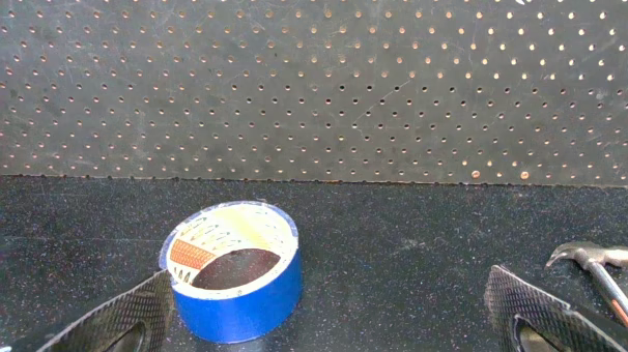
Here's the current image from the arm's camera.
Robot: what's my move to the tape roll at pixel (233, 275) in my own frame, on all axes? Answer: Left 3.1 inches; down 5.0 inches; forward 4.8 inches
